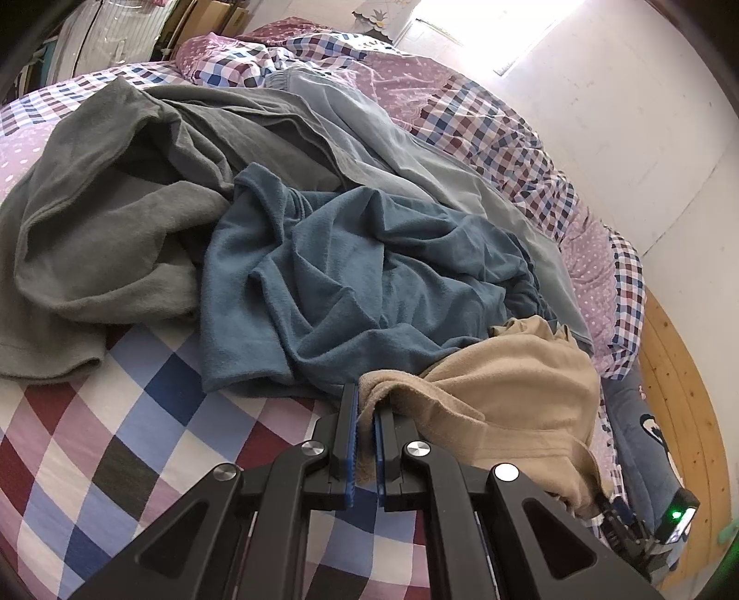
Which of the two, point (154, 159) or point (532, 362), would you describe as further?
point (532, 362)

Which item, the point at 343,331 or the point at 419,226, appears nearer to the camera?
the point at 343,331

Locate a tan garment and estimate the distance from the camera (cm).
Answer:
[508,393], 17.5 cm

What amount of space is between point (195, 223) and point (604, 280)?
36.50 inches

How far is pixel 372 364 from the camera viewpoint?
0.498 ft

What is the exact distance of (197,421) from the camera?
99 millimetres

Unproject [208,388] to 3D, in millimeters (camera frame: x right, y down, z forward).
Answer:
(-60, 26, 96)

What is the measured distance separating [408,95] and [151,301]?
68.6cm

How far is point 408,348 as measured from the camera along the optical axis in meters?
0.155

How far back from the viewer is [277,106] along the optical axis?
253mm

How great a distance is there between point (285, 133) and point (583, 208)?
98.1 cm

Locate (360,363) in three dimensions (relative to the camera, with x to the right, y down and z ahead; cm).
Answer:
(-0.2, 2.3, 14.9)

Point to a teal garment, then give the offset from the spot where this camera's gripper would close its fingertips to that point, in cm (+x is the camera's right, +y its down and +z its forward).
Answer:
[360,273], offset (-0.2, -6.8, 6.6)

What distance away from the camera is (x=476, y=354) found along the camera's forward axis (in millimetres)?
164

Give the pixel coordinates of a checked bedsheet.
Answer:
[116, 439]

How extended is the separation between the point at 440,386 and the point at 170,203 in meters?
0.163

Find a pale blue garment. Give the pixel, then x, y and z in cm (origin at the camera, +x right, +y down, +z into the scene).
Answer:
(370, 120), at (1.0, -32.1, 37.5)

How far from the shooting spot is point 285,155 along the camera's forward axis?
198 mm

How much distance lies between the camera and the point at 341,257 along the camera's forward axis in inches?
7.33

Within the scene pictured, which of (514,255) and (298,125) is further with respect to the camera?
(514,255)

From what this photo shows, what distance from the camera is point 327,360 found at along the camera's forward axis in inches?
5.39

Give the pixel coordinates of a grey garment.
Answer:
[116,222]
